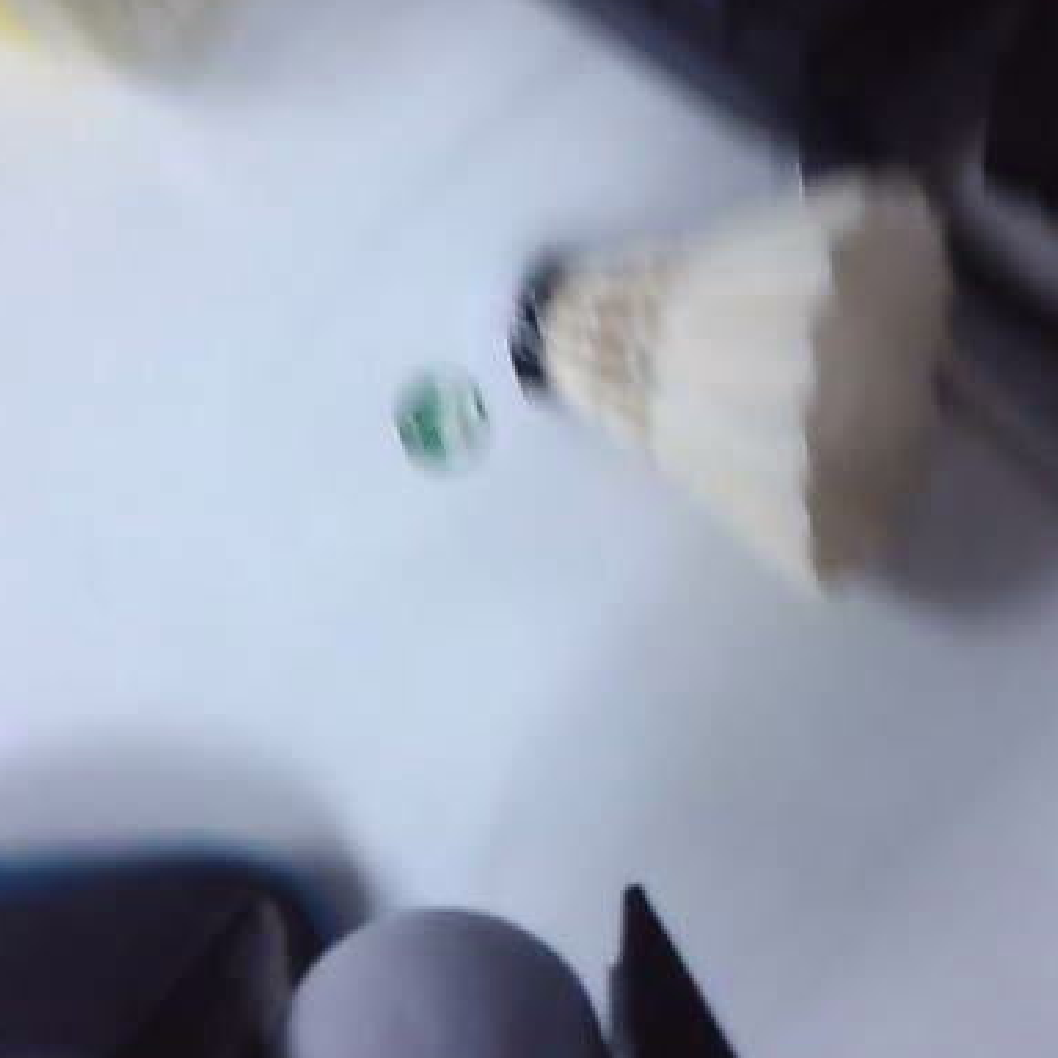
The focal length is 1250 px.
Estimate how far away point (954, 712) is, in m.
0.216
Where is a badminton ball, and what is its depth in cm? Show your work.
Location: (761, 356)
Endpoints: (707, 235), (817, 585)
Size in pixels = √((817 − 707)² + (585 − 235)²) = 367 px
Actual size ≈ 5.9 cm
Distance = focal length × actual size ÷ size in pixels = 1250 × 5.9 ÷ 367 = 20.1 cm
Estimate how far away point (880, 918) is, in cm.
20.7
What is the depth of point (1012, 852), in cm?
20.7
